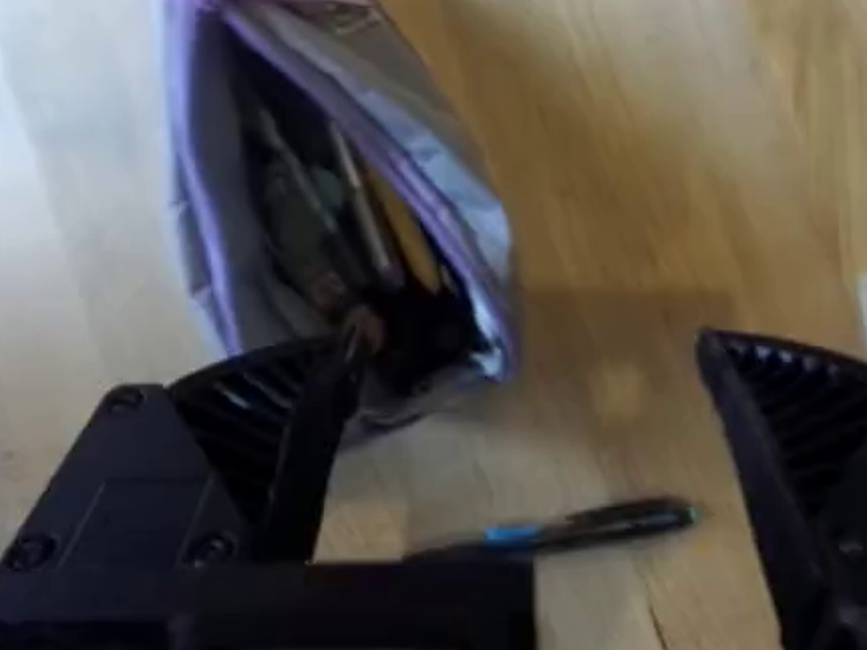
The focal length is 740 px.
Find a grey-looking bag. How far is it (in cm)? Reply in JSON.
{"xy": [363, 272], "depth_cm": 29.4}
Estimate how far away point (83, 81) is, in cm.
31.7
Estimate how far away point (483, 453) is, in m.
0.325
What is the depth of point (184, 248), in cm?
23.6
